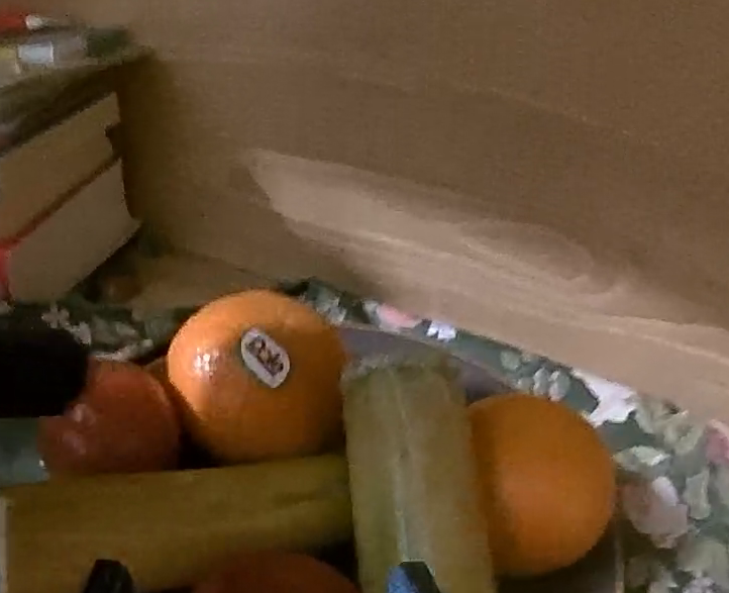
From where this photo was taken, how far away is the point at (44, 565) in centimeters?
approx. 12.6 cm
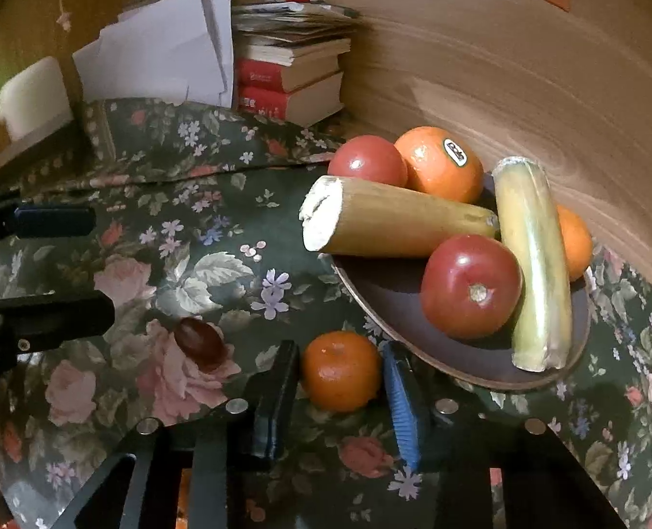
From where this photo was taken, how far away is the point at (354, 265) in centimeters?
approx. 14.6 cm
